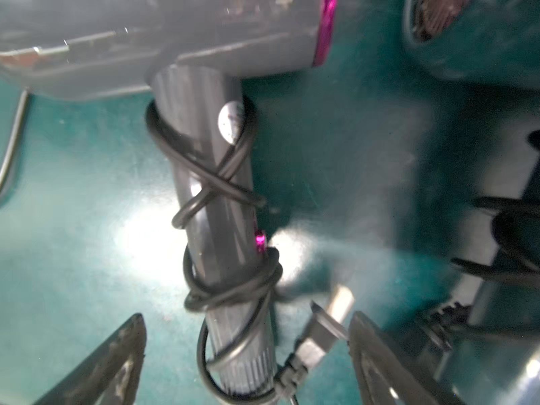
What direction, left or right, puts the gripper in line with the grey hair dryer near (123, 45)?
left

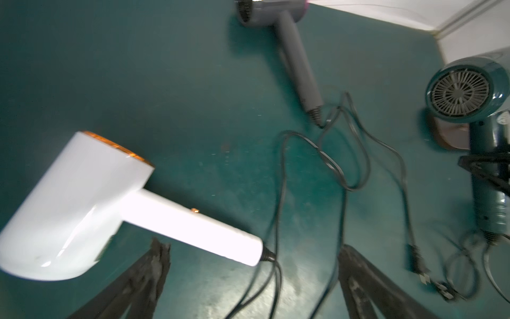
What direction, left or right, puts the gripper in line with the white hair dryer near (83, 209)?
left

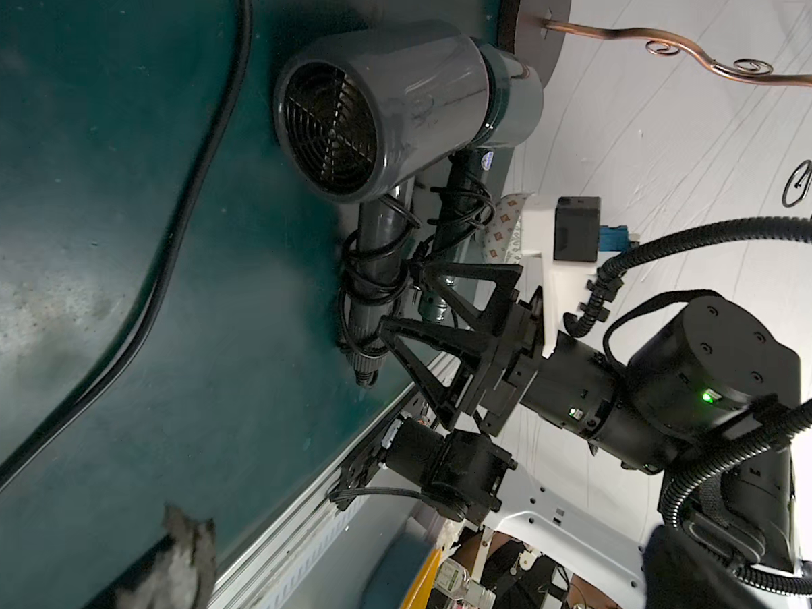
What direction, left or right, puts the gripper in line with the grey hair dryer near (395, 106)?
left

